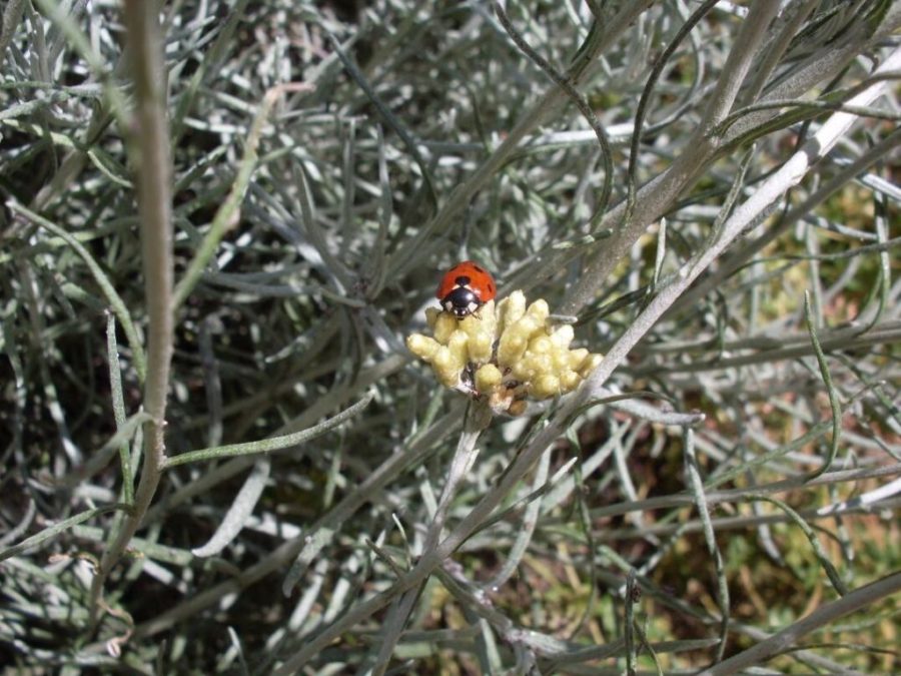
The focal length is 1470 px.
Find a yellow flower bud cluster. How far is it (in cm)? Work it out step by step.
Position in the image: (505, 353)
Edge pixels: (406, 341), (597, 365)
Size in pixels = √((597 - 406)² + (365 - 341)²) = 193 px
Actual size ≈ 1.7 cm
Depth = focal length × actual size / size in pixels = 1470 × 1.7 / 193 = 12.9 cm
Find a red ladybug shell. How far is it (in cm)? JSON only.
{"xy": [466, 288], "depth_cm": 14.8}
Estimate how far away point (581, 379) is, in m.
0.133
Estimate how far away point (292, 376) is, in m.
0.196
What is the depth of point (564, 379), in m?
0.131
